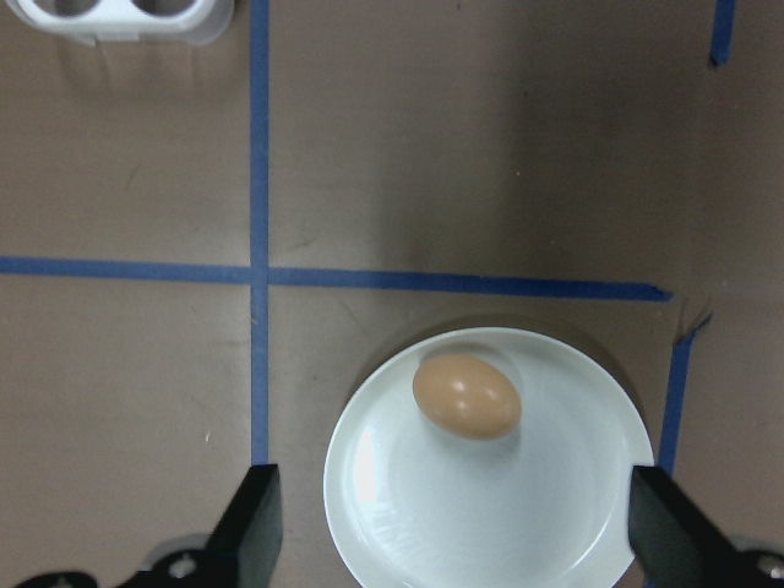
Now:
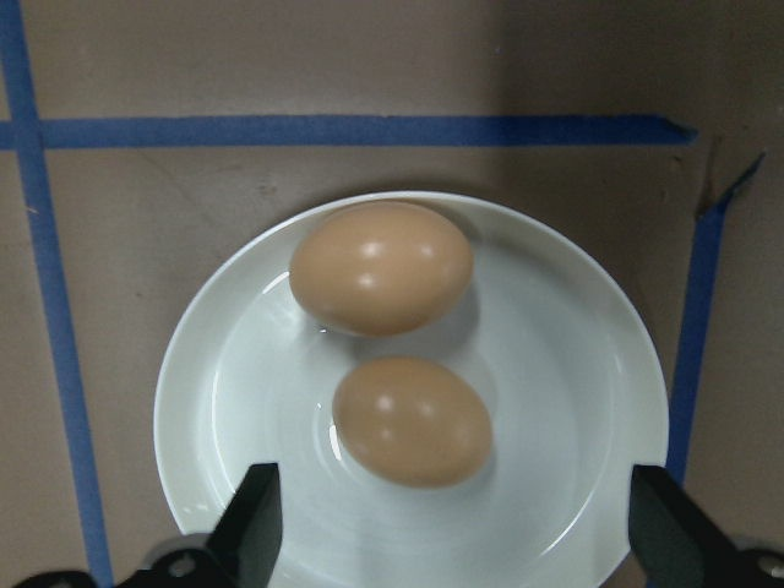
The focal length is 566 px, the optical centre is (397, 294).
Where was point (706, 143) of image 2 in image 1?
[678, 302]
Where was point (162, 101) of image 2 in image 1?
[346, 261]
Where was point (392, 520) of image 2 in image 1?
[468, 538]
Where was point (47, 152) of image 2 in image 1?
[269, 286]
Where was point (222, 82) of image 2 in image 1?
[384, 252]
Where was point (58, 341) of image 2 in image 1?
[256, 405]
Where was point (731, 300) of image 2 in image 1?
[696, 399]
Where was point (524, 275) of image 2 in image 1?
[564, 378]
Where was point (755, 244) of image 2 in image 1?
[710, 364]
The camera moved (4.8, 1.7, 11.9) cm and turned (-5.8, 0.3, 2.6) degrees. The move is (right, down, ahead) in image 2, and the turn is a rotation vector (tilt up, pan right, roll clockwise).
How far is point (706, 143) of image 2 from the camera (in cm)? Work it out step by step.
Same point in image 1: (678, 302)
Lens distortion: small
Corrected for the turn = (678, 302) rotated by (5.8, -0.3, -2.6) degrees = (674, 232)
Shift in y = 232 - 143 = 89 px
Pixels from centre = 232 - 294 = -62 px
Depth = (focal length × move down - pixels from centre × move ahead) / shift = (566 × 1.7 - (-62) × 11.9) / 89 = (962.2 - (-737.8)) / 89 = 1700 / 89 = 19.1 cm
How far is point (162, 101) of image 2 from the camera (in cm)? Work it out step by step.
Same point in image 1: (346, 261)
Lens distortion: small
Corrected for the turn = (346, 261) rotated by (5.8, -0.3, -2.6) degrees = (340, 205)
Shift in x = 340 - 162 = 178 px
Pixels from centre = 340 - 397 = -57 px
Depth = (focal length × move right - pixels from centre × move ahead) / shift = (566 × 4.8 - (-57) × 11.9) / 178 = (2716.8 - (-678.3)) / 178 = 3395.1 / 178 = 19.1 cm
